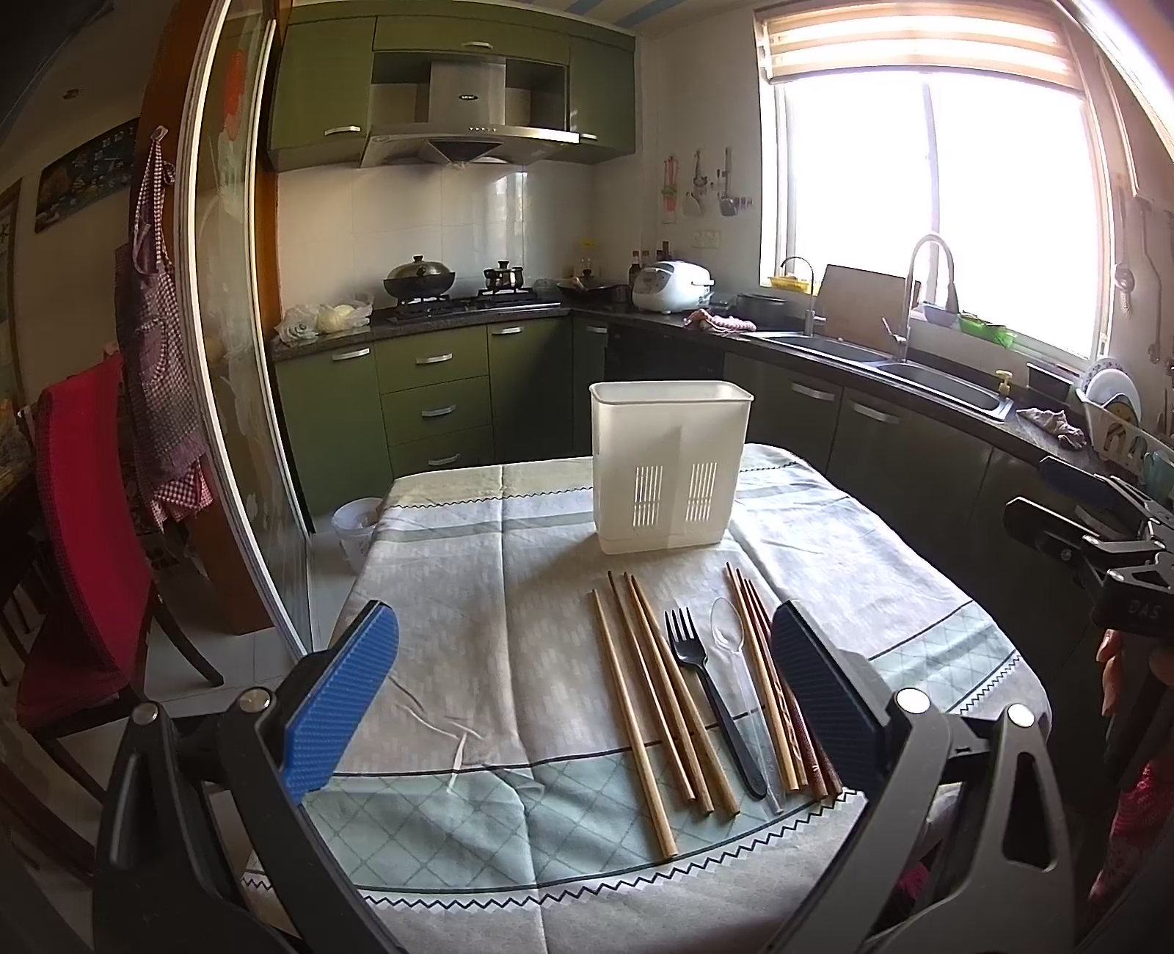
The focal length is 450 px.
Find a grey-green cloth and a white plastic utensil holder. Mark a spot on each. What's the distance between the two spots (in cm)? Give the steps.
Grey-green cloth: pixel (470, 646), depth ≈ 32.8 cm
White plastic utensil holder: pixel (670, 470), depth ≈ 39.9 cm
Gap across the image ≈ 21.5 cm
Depth gap = 39.9 - 32.8 = 7.1 cm
Straight-line distance = √(gap across the image² + depth gap²) = √(21.5² + 7.1²) = 22.6 cm
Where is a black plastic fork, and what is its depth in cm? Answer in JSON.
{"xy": [709, 698], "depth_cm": 28.1}
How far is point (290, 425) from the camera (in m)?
1.450
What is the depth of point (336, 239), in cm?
166.2
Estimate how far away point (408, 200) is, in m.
1.761
